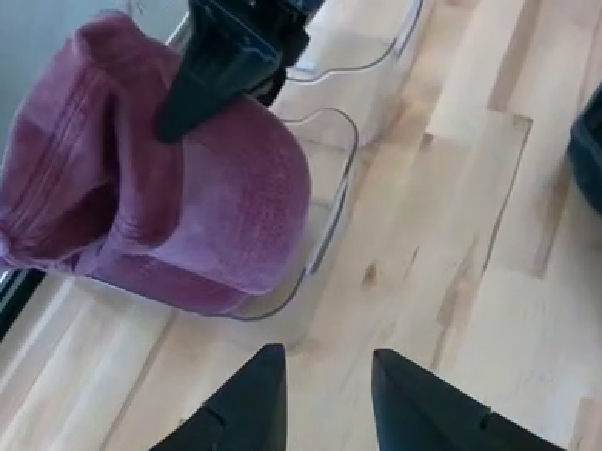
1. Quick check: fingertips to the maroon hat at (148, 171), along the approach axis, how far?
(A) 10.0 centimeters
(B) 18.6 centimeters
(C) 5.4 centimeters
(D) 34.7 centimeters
B
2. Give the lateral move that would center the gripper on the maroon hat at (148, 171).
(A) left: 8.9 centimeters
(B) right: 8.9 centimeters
A
